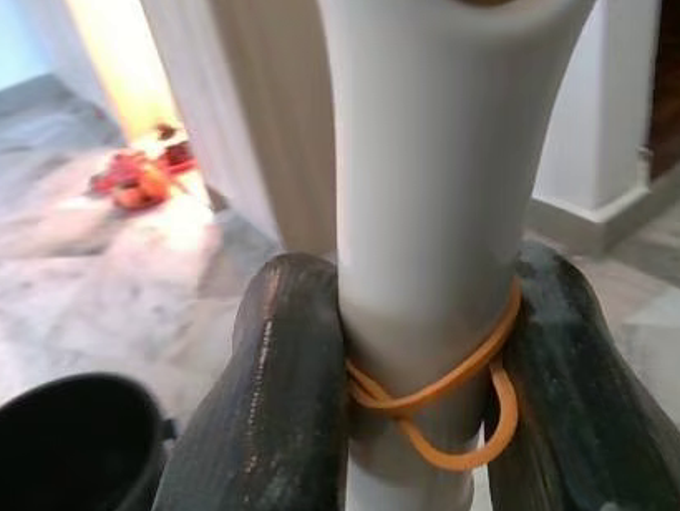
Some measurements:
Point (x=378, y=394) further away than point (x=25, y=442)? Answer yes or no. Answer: no
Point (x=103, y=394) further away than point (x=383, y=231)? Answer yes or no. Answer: yes
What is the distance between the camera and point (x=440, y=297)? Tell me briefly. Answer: Around 7.0 cm.
